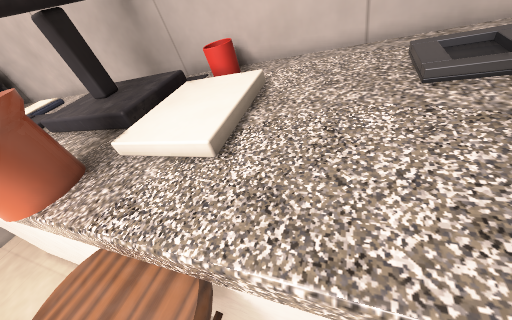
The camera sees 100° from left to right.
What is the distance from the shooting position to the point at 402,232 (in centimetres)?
19.1

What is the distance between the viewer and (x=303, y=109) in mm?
396

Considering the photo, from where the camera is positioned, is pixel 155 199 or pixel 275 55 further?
pixel 275 55

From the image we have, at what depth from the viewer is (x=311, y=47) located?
24.17 inches

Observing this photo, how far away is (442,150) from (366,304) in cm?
19.5

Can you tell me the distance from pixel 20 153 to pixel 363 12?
0.749 m

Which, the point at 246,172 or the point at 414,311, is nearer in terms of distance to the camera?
the point at 414,311

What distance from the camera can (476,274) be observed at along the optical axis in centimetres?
15.6

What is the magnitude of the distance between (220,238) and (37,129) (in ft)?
1.311

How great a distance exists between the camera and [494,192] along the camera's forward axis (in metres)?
0.196

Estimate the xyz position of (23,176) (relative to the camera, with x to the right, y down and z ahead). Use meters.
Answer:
(-0.376, 0.027, 0.349)

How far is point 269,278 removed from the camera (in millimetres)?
193

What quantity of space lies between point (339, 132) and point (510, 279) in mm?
216

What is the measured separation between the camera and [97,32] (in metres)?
0.812

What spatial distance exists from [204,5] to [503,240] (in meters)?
0.771

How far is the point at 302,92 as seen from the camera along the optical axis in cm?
44.9

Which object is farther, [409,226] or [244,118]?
[244,118]

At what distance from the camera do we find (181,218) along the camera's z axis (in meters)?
0.274

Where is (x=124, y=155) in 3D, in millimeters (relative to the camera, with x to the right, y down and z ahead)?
(-270, -9, 443)

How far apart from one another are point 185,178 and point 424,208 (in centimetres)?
29.8

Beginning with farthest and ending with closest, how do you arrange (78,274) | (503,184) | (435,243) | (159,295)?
(78,274) → (159,295) → (503,184) → (435,243)

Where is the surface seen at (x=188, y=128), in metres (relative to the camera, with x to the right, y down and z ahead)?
(-0.120, -0.056, 0.383)

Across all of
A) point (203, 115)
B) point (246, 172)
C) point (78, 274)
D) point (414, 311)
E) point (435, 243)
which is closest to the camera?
point (414, 311)
